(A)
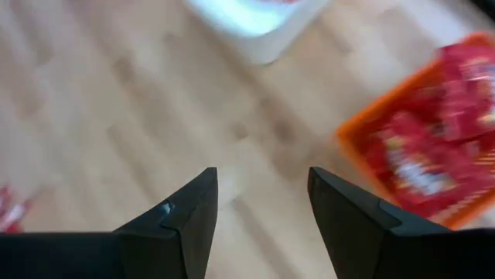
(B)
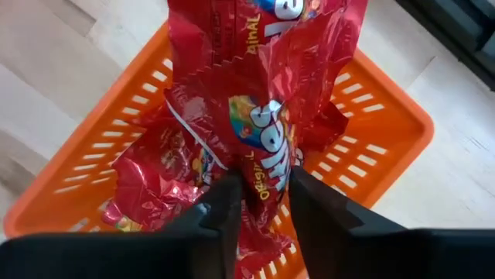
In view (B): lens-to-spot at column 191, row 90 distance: 9 centimeters
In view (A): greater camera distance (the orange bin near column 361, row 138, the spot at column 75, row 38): the spot at column 75, row 38
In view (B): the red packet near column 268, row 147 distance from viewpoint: 9 centimeters
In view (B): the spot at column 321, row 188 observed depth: 8 centimeters
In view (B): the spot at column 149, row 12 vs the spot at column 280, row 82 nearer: the spot at column 280, row 82
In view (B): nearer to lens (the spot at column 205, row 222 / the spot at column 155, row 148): the spot at column 205, row 222
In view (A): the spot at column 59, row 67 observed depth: 32 centimeters
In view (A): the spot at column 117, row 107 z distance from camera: 30 centimeters
